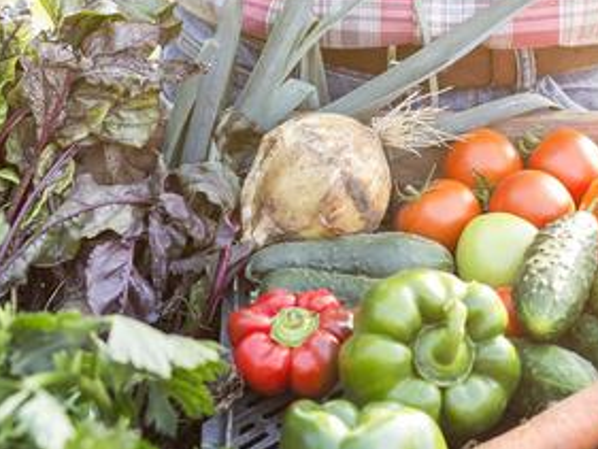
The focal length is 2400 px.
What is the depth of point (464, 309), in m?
1.384
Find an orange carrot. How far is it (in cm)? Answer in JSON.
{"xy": [573, 426], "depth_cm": 135.0}
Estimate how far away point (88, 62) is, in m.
1.475
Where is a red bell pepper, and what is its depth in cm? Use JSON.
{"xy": [290, 341], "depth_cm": 141.5}
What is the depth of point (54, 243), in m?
1.432
